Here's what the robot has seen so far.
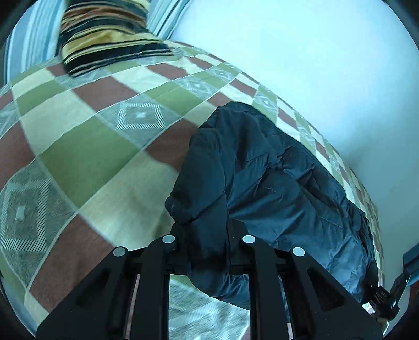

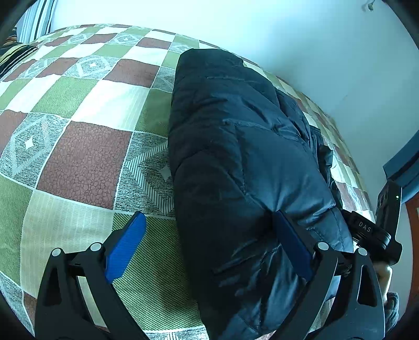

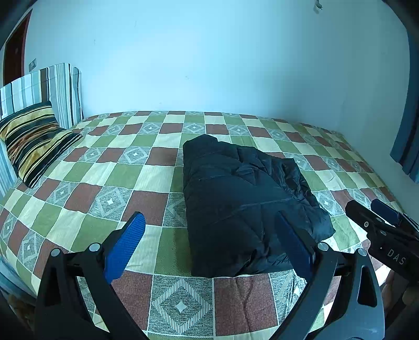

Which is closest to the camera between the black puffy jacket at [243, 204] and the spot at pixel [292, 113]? the black puffy jacket at [243, 204]
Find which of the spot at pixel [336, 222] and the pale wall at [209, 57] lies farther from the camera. the pale wall at [209, 57]
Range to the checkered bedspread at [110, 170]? 436 mm
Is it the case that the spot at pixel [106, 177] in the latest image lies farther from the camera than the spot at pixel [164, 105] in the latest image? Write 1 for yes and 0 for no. 0
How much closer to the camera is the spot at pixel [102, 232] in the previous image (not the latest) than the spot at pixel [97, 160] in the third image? 364 mm
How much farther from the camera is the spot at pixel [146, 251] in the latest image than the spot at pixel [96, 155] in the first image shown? 108 mm
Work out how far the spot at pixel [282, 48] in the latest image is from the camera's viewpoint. 672 mm
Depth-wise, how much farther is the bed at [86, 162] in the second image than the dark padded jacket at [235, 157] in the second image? 20 mm
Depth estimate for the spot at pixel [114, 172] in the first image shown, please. 146 mm
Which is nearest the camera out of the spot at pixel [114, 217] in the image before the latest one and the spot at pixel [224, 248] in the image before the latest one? the spot at pixel [224, 248] in the image before the latest one
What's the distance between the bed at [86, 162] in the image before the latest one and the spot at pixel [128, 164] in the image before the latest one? 49 mm
